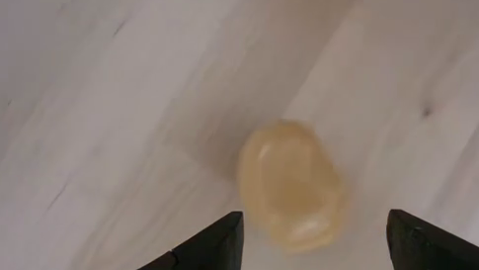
distance gripper fingertips→the tan potato? I need it in inches.

1.6in.

